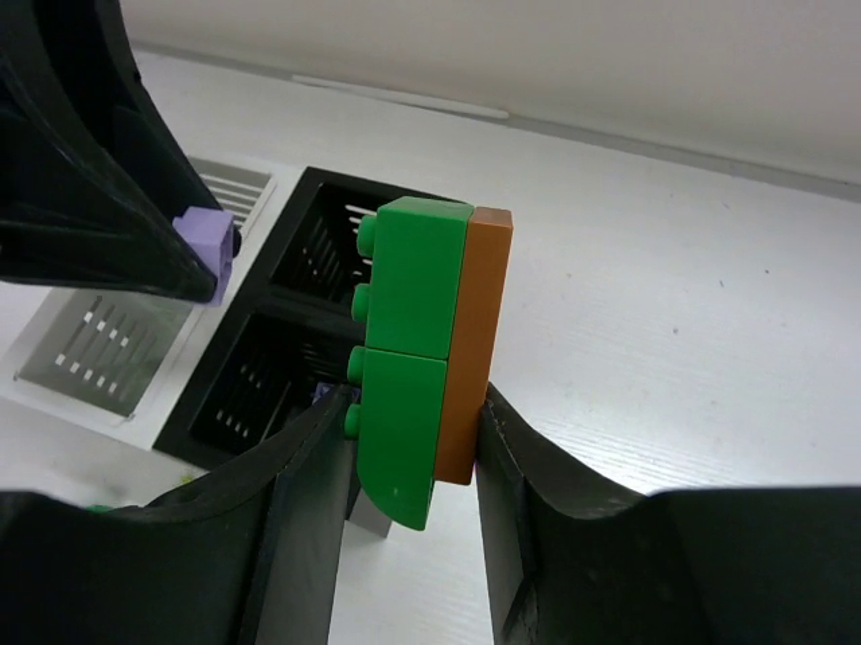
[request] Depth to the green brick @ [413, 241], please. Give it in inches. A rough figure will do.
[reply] 4 in.
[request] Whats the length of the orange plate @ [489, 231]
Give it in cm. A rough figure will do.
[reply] 7 cm.
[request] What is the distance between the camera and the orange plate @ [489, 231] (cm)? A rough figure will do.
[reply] 11 cm.
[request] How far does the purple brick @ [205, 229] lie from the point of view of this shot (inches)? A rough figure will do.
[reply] 9 in.
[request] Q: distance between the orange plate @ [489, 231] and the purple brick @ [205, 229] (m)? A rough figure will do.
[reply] 0.16 m.
